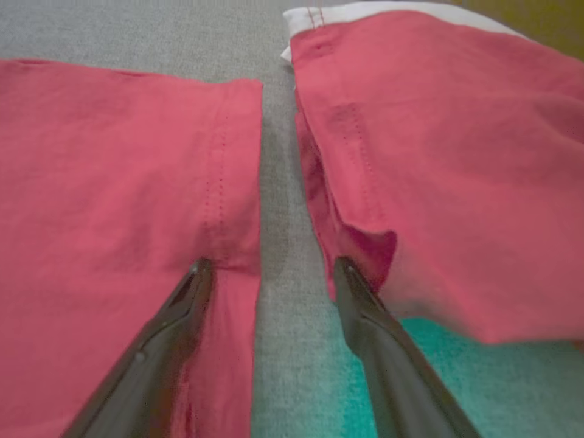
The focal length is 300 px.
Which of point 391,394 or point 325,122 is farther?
point 325,122

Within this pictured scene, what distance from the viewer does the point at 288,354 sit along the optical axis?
89mm

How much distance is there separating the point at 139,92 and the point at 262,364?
0.120 metres

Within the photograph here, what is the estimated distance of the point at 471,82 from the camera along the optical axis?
0.117 metres

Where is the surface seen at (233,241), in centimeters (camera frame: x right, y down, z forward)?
(-1.9, 0.8, 9.8)

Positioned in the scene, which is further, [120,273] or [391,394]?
[120,273]

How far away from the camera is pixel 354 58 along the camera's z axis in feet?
0.418

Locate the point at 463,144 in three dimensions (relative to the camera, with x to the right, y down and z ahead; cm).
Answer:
(5.5, -2.4, 10.2)

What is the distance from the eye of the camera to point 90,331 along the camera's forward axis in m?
0.081

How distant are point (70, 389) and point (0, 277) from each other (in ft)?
0.136

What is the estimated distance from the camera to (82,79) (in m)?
0.125

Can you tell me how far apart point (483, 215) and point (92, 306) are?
0.391ft

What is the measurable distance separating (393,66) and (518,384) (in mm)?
120

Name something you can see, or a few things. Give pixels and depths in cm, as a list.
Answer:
- hem (224, 183): 10.0 cm

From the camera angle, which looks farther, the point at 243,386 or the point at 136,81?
the point at 136,81

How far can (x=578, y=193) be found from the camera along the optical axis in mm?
104

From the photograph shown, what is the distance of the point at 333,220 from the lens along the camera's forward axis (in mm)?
104

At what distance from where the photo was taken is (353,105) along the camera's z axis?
0.358ft
